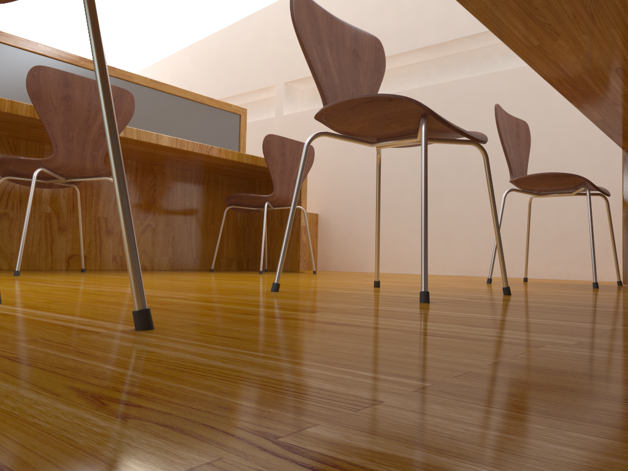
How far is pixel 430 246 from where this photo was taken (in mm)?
3415

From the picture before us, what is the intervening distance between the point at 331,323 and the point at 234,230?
2.75 metres

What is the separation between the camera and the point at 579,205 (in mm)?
2880

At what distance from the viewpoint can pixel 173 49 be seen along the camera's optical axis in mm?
5445

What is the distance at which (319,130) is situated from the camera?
159 inches

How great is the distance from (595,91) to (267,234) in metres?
2.08

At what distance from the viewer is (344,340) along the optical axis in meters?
0.48

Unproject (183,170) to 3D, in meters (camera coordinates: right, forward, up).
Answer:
(-0.73, 3.01, 0.36)

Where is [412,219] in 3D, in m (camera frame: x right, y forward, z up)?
(0.63, 3.51, 0.10)

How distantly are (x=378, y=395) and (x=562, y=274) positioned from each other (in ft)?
9.65

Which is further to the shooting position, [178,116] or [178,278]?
[178,116]

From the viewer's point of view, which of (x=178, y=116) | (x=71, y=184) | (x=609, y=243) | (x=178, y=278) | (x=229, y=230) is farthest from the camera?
(x=229, y=230)

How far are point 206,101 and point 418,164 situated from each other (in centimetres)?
138

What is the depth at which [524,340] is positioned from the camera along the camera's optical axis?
50cm

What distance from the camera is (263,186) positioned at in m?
3.30

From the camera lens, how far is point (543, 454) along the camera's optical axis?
0.20 meters

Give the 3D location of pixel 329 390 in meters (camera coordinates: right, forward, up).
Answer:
(0.01, 0.29, -0.08)

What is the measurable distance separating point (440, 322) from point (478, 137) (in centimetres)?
65

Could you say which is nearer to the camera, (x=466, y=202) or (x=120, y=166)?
(x=120, y=166)

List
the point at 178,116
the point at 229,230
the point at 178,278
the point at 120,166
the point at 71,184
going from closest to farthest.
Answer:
the point at 120,166
the point at 178,278
the point at 71,184
the point at 178,116
the point at 229,230

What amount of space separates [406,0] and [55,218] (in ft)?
8.51

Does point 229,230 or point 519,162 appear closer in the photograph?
point 519,162

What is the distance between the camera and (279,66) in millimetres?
4334
